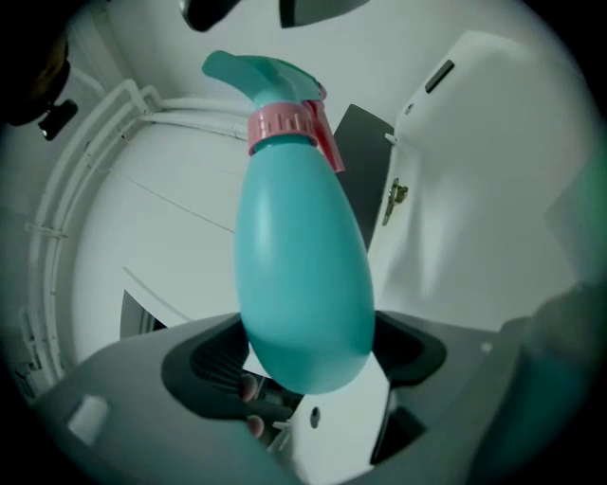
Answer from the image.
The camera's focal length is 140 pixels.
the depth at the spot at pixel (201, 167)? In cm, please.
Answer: 62.3 centimetres
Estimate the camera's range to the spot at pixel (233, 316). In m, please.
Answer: 0.066 metres
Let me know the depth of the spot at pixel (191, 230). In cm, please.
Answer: 56.5 centimetres
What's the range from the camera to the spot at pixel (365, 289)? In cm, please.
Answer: 5.7 centimetres
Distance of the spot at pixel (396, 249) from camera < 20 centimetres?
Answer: Nope
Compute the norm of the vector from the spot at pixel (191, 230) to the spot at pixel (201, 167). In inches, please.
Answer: 14.1 inches
